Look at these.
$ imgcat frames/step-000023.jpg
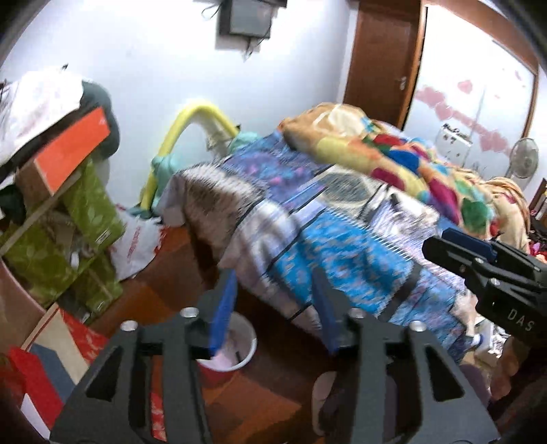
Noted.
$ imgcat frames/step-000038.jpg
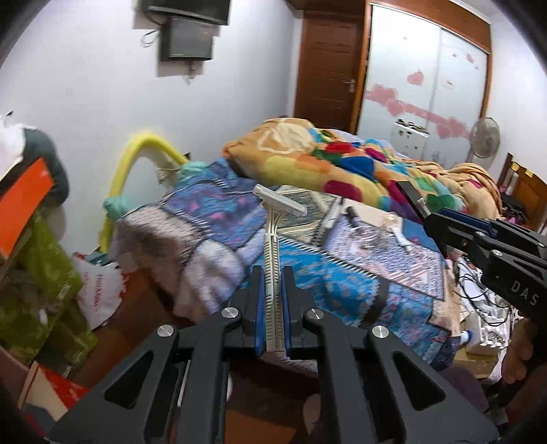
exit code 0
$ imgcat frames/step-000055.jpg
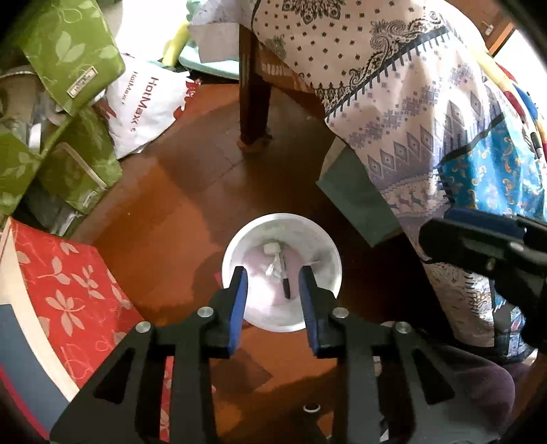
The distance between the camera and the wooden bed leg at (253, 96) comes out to 385 millimeters.
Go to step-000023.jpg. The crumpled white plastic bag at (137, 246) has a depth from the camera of 761 millimeters.
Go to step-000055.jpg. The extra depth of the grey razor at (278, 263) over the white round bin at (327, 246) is 148 millimeters.
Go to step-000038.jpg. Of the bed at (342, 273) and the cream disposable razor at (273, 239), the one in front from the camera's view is the cream disposable razor.
